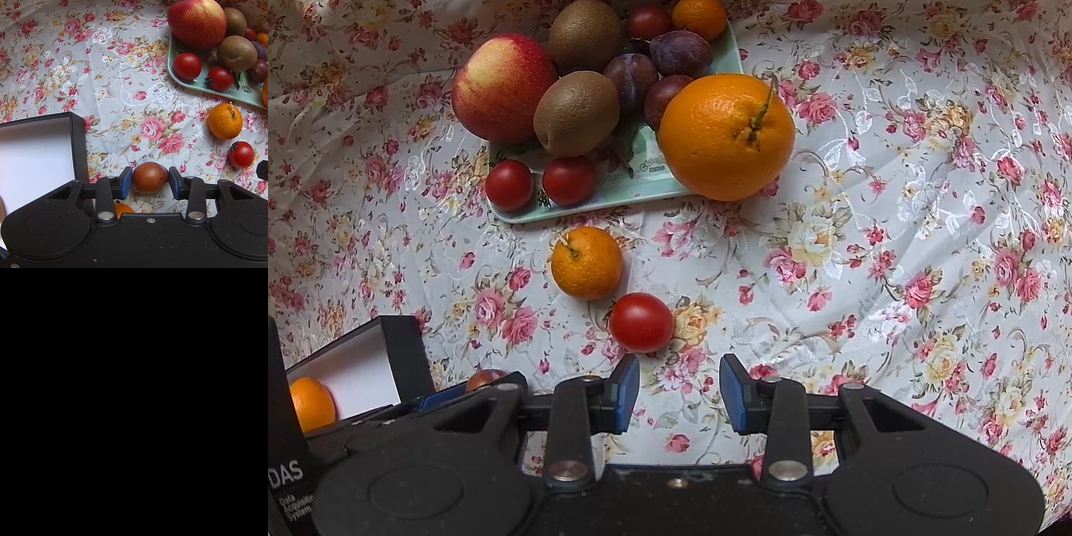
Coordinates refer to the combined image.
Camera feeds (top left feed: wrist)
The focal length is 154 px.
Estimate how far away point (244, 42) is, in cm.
13.2
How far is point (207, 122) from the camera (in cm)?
18.3
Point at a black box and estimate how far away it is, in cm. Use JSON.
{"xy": [78, 144], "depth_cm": 14.4}
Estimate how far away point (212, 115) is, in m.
0.164
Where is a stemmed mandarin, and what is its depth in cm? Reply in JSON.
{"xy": [225, 122], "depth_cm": 15.2}
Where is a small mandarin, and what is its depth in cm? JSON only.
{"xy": [122, 209], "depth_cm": 14.5}
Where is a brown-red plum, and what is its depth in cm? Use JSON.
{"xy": [150, 177], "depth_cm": 13.5}
